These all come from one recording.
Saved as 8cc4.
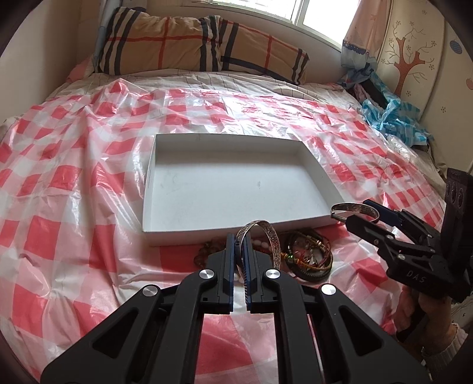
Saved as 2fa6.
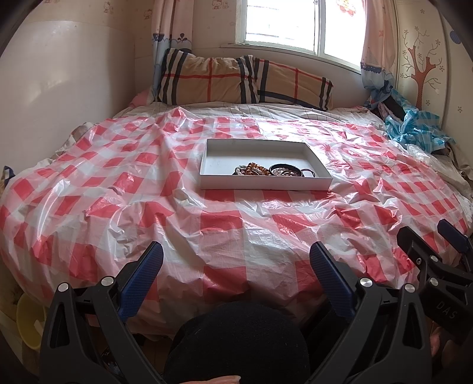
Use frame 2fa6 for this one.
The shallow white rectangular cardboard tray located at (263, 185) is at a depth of 36.8 centimetres.
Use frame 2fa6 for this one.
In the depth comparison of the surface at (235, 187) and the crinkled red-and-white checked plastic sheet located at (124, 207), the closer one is the crinkled red-and-white checked plastic sheet located at (124, 207).
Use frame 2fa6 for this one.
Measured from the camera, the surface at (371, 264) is 20.6 centimetres away.
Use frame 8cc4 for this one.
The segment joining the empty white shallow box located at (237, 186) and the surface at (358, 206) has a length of 17.6 centimetres.
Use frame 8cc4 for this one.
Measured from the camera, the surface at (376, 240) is 12.0 centimetres away.
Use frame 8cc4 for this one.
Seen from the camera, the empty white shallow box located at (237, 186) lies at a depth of 27.9 centimetres.
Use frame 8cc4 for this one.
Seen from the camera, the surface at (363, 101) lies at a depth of 95.1 centimetres.
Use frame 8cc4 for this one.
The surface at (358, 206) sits 18.2 centimetres from the camera.
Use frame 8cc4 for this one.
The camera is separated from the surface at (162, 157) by 28.5 centimetres.
